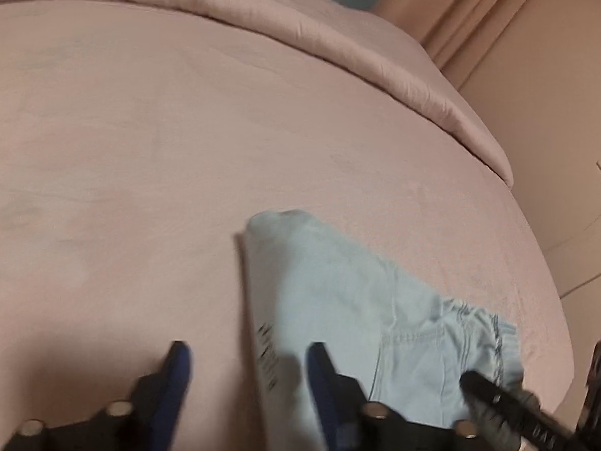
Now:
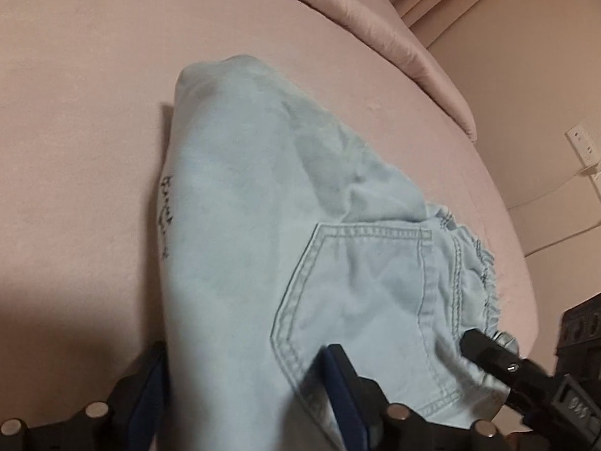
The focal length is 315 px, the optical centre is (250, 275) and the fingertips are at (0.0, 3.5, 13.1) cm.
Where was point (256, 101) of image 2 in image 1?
[318, 255]
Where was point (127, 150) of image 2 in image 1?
[215, 287]
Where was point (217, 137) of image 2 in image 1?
[297, 293]
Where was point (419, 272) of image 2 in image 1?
[440, 362]
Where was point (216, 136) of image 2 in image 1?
[297, 291]
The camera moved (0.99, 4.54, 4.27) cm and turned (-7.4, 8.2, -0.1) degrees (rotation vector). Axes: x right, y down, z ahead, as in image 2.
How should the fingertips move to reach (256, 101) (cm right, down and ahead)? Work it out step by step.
Same point in image 1: (318, 255)
Lens distortion: too large to triangulate
Depth ≈ 12.7 cm
Right of the camera ≈ 0.3 cm
Down from the camera ≈ -7.9 cm
Offset = (right, down, depth) - fingertips = (0.3, -7.9, 12.7) - (0.0, 3.5, 13.1) = (0.3, -11.4, -0.4) cm
Would closing now pinch that exact spot? no
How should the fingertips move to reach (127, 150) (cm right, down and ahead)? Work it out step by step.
Same point in image 1: (215, 287)
Lens distortion: too large to triangulate
Depth ≈ 12.1 cm
Right of the camera ≈ -5.3 cm
Down from the camera ≈ -5.4 cm
Offset = (right, down, depth) - fingertips = (-5.3, -5.4, 12.1) - (0.0, 3.5, 13.1) = (-5.3, -8.9, -1.0) cm
Would closing now pinch that exact spot? no
